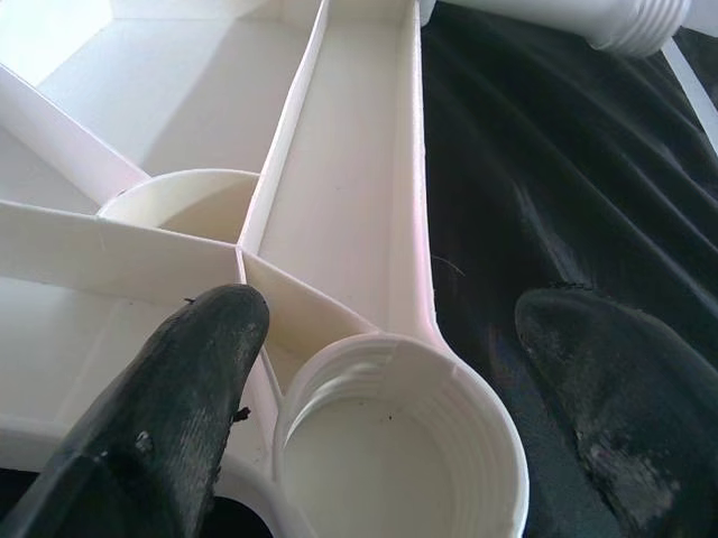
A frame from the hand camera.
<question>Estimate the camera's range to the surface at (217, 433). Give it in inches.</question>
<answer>Looks like 2.9 in.</answer>
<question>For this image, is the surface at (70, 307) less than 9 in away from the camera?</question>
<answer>yep</answer>
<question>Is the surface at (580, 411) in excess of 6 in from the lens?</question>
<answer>nope</answer>
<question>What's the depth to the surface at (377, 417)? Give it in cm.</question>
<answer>I'd say 13.5 cm.</answer>
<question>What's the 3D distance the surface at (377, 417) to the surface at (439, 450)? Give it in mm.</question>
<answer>About 20 mm.</answer>
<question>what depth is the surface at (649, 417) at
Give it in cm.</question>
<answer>Somewhere near 6.4 cm.</answer>
